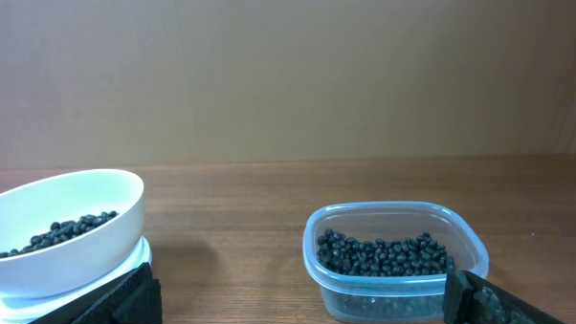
sideways offset of the scale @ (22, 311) from fingertips	left by 249 millimeters
vertical TCP jog to the scale in wrist frame	down by 154 millimeters
estimated depth of the scale	272 millimeters
